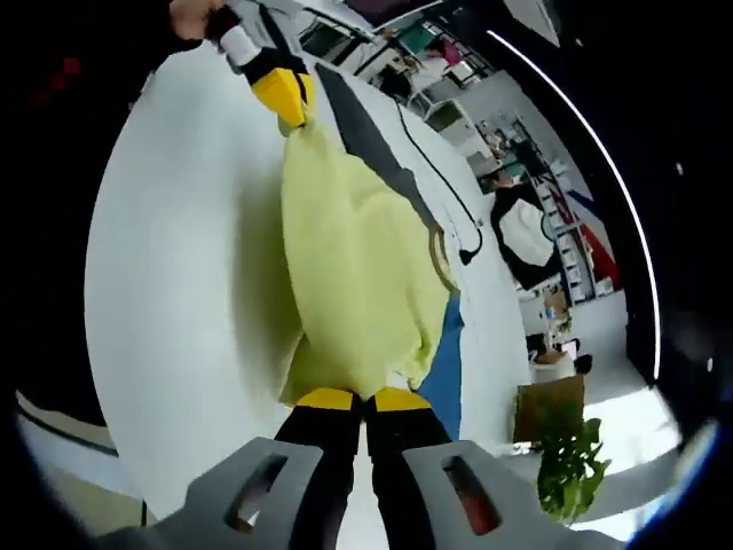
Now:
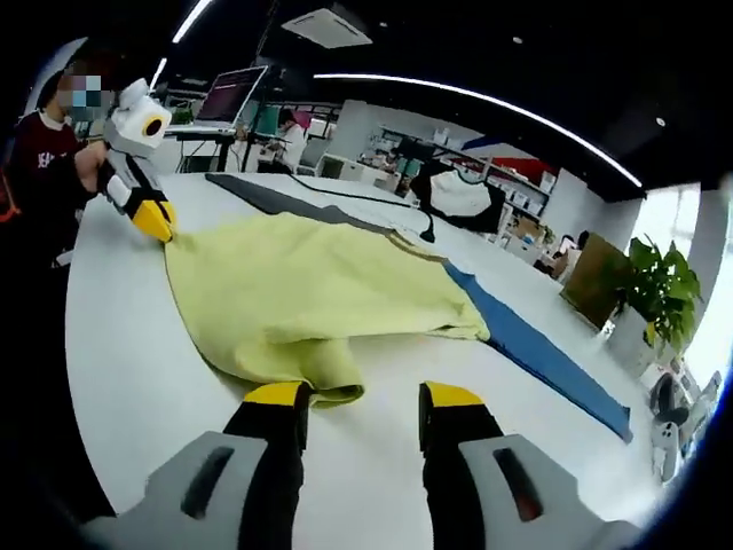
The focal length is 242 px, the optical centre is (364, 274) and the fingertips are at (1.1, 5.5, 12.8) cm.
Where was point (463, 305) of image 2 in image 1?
[430, 346]
